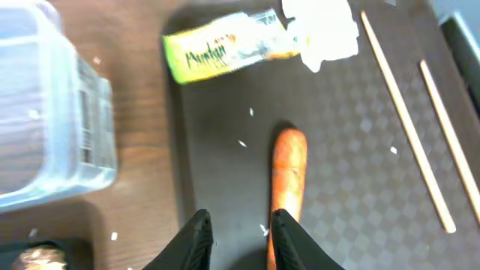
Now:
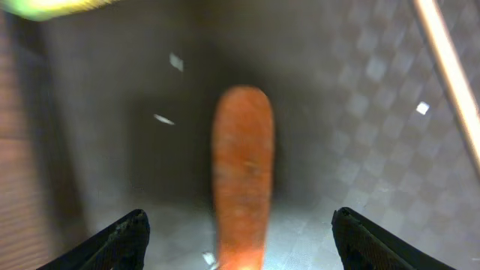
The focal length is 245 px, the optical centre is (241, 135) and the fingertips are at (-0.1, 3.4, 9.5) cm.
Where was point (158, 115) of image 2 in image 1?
[240, 140]
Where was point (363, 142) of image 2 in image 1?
[357, 167]
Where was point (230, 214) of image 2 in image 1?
[281, 197]
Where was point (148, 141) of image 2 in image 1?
[232, 155]
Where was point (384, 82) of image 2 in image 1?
[371, 133]
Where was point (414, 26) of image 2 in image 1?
[389, 102]
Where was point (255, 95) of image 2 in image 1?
[297, 134]
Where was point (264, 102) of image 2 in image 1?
[303, 138]
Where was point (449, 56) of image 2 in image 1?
[409, 121]
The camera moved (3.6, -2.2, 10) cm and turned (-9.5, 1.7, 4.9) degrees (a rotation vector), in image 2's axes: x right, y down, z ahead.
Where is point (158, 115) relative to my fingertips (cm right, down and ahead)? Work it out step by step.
In image 1: (240, 140)
Lens distortion: small
With the camera's turn undone = (240, 140) rotated by (9.5, -1.7, -4.9) degrees = (231, 100)
Shift in x = 231 − 158 = 73 px
Pixels from centre = 231 − 241 = -10 px
Depth = (focal length × move right − pixels from centre × move ahead) ÷ shift = (245 × 3.6 − (-10) × 10) ÷ 73 = (882 − (-100)) ÷ 73 = 982 ÷ 73 = 13.5 cm
Right of the camera = (x − centre x) × depth ÷ focal length = (158 − 241) × 13.5 ÷ 245 = -4.6 cm
Down from the camera = (y − centre y) × depth ÷ focal length = (115 − 135) × 13.5 ÷ 245 = -1.1 cm
Offset = (right, down, depth) − fingertips = (-4.6, -1.1, 13.5) − (-0.1, 3.4, 9.5) = (-4.5, -4.5, 4.0) cm
Between the fingers? no
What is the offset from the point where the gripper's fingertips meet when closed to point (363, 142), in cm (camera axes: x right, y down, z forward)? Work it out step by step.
In image 1: (357, 167)
Lens distortion: small
With the camera's turn undone = (357, 167) rotated by (9.5, -1.7, -4.9) degrees = (348, 117)
Shift in y = 117 − 142 = -25 px
Pixels from centre = 117 − 135 = -18 px
Depth = (focal length × move down − pixels from centre × move ahead) ÷ shift = (245 × (-2.2) − (-18) × 10) ÷ (-25) = (-539 − (-180)) ÷ (-25) = -359 ÷ (-25) = 14.4 cm
Right of the camera = (x − centre x) × depth ÷ focal length = (363 − 241) × 14.4 ÷ 245 = 7.2 cm
Down from the camera = (y − centre y) × depth ÷ focal length = (142 − 135) × 14.4 ÷ 245 = 0.4 cm
Offset = (right, down, depth) − fingertips = (7.2, 0.4, 14.4) − (-0.1, 3.4, 9.5) = (7.3, -3.0, 4.9) cm
Between the fingers? no
